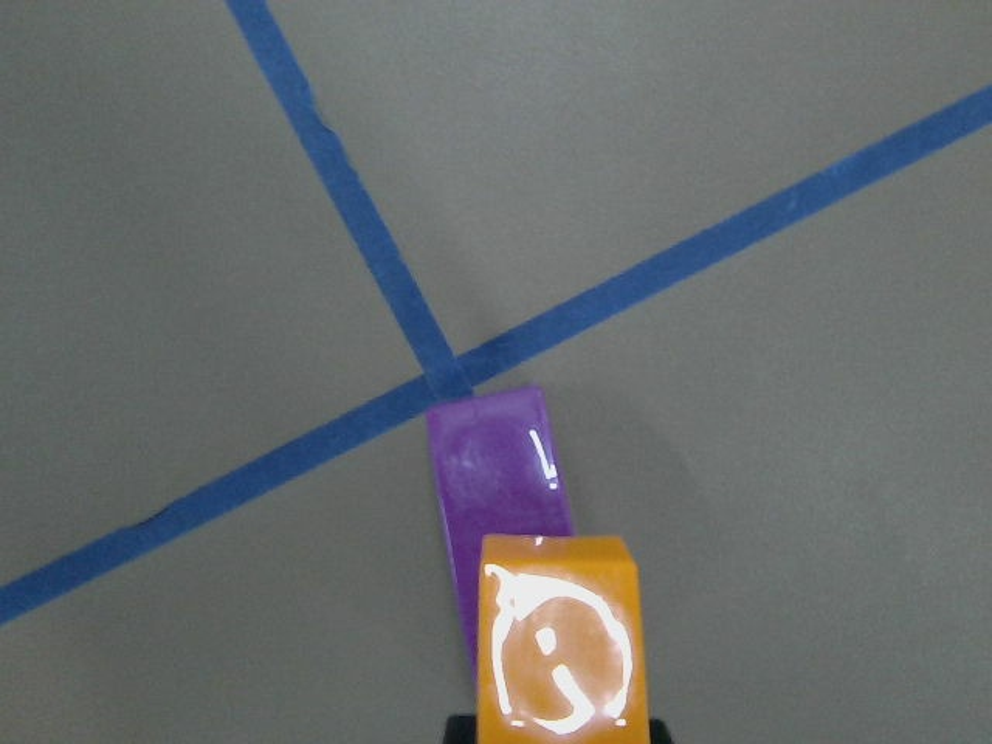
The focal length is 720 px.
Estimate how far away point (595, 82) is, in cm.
20.2
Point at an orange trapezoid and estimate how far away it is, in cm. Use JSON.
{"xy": [558, 642], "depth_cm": 13.3}
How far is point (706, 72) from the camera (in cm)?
20.1
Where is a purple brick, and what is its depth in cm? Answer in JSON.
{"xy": [493, 470], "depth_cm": 17.7}
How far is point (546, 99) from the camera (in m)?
0.202
